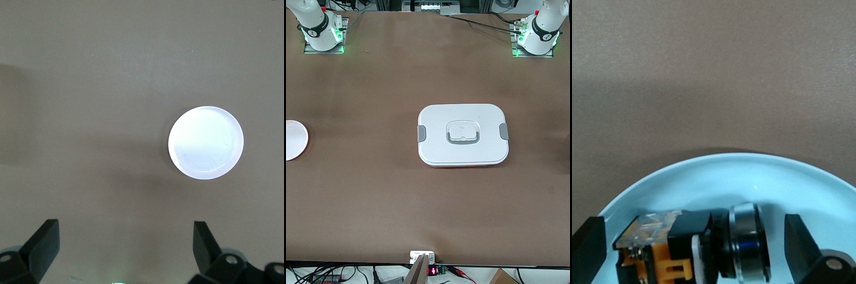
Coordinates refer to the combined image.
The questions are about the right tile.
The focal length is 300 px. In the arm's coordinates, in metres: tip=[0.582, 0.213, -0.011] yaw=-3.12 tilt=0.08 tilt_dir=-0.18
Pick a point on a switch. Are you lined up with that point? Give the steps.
Switch: pixel (690, 252)
Spot straight below the gripper: (696, 221)
Gap right in the image ≈ 0.003 m
Gap up in the image ≈ 0.005 m (measured parallel to the ground, though from here the point appears below the landing spot)
Image right, in the arm's axes = (cos(yaw), sin(yaw)) = (cos(-3.12), sin(-3.12)) = (-1.000, -0.022)
Image up, in the arm's axes = (-sin(yaw), cos(yaw)) = (0.022, -1.000)
Move = gap right × image right + gap up × image up = 0.003 × (-1.000, -0.022) + 0.005 × (0.022, -1.000) = (-0.003, -0.005) m
Goal = tip + move = (0.582, 0.213) + (-0.003, -0.005) = (0.579, 0.208) m
Distance to move = √((-0.003)² + (-0.005)²) = 0.006 m
Lined up (within 0.02 m)? 0.006 < 0.02, so yes
